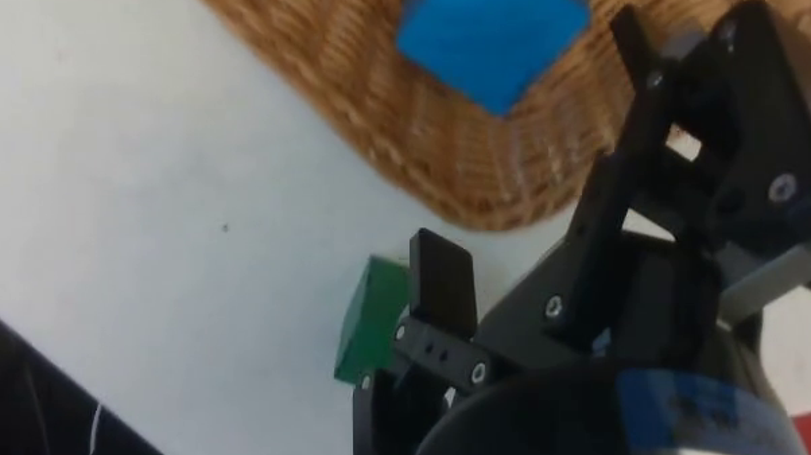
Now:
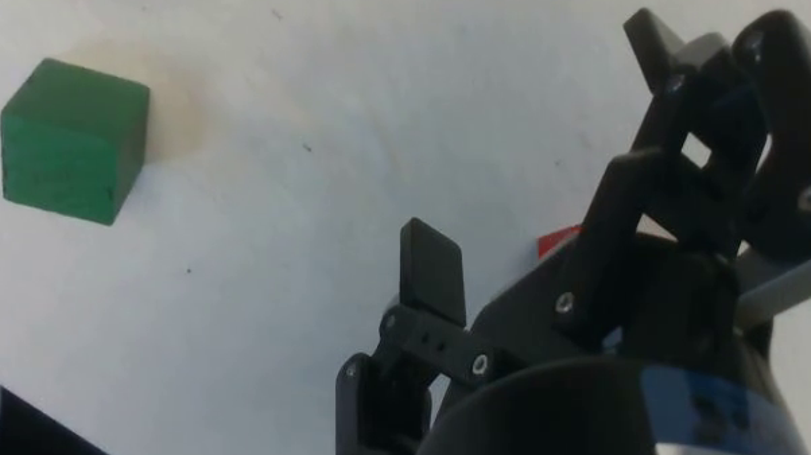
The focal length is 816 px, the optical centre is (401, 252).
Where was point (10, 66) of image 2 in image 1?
[337, 260]
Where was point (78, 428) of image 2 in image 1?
out of view
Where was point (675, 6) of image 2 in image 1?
out of view
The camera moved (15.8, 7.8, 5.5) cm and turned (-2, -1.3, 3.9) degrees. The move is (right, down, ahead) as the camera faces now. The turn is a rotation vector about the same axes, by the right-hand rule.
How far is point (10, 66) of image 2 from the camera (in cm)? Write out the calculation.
Match in image 1: (337, 260)
Lens distortion: small
Corrected for the turn = (337, 260) rotated by (2, 1.3, -3.9) degrees = (355, 235)
Parallax in x = 355 - 10 = 345 px
Pixels from centre = 355 - 401 = -46 px
Depth = (focal length * move right - pixels from centre * move ahead) / parallax = (816 * 15.8 - (-46) * 5.5) / 345 = (12892.8 - (-253)) / 345 = 13145.8 / 345 = 38.1 cm
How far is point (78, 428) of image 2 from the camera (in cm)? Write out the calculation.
Match in image 1: out of view, so can't triangulate
Estimated depth: about 56.5 cm
